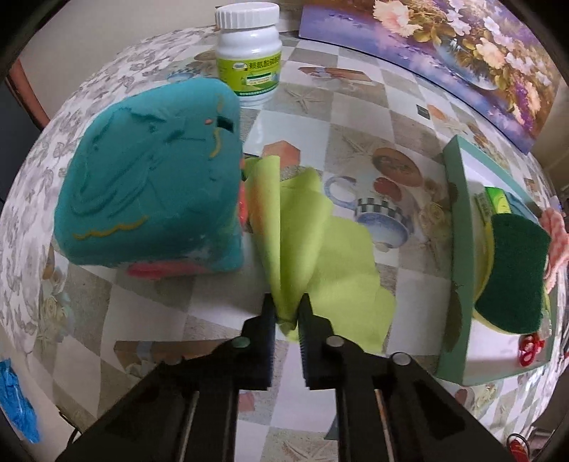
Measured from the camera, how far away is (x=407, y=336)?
12.6 cm

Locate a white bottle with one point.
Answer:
(249,53)

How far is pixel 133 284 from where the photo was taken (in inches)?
4.93

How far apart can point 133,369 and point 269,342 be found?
0.113m

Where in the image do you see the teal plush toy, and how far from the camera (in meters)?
(149, 184), 0.053 meters

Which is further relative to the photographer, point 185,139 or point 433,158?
point 433,158

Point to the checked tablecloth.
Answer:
[355, 107]

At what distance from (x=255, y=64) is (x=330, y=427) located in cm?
27.5

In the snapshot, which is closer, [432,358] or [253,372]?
[253,372]

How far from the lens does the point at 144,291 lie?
12.5cm

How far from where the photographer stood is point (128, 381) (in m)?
0.103

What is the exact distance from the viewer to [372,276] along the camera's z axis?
13.5 centimetres

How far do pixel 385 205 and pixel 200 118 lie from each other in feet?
0.466

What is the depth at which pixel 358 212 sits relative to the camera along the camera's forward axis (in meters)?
0.151

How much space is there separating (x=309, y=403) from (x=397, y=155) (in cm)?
21.4

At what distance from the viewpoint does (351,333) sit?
0.406 feet

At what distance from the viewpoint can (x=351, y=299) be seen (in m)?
0.130

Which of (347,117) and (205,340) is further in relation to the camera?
(347,117)

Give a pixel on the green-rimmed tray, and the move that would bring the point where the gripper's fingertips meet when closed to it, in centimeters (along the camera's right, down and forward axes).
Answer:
[458, 227], offset (14.9, -4.9, 1.1)

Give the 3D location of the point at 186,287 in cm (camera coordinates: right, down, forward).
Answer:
(-6.2, 2.8, 12.8)

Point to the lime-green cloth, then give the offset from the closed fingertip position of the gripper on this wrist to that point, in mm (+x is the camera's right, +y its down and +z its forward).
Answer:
(313, 248), offset (18, -32, -6)

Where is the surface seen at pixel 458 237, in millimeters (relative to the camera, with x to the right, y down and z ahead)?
(146, -5, 139)
